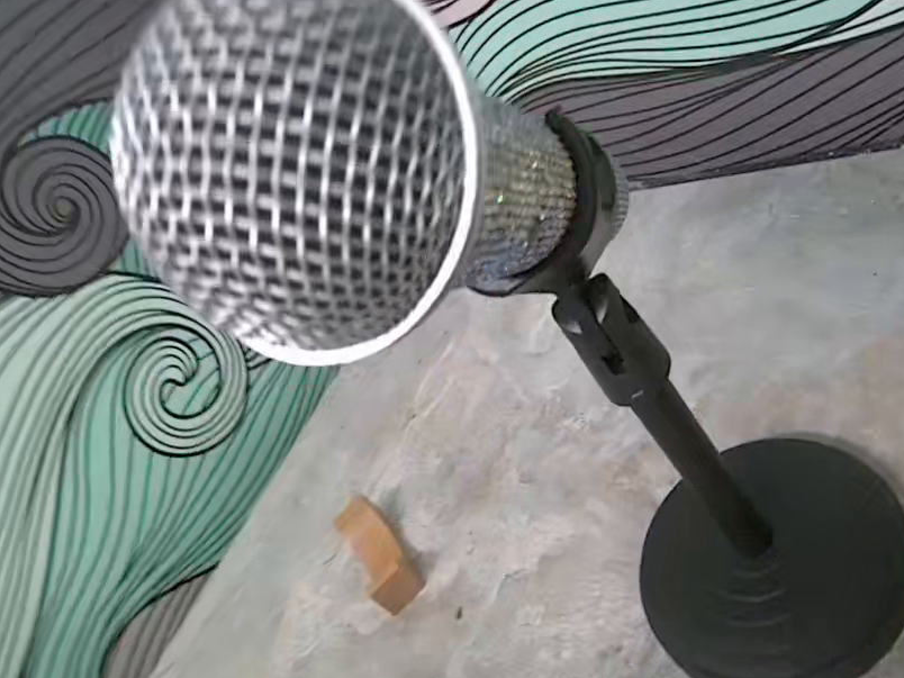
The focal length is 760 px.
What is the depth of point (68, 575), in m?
0.526
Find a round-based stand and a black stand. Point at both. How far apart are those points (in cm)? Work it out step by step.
Round-based stand: at (786, 623), depth ≈ 28.2 cm
Black stand: at (779, 553), depth ≈ 29.5 cm
Gap across the image ≈ 2.2 cm
Depth gap = 29.5 - 28.2 = 1.3 cm
Straight-line distance = √(gap across the image² + depth gap²) = √(2.2² + 1.3²) = 2.6 cm
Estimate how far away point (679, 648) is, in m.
0.304
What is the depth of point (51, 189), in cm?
51.5
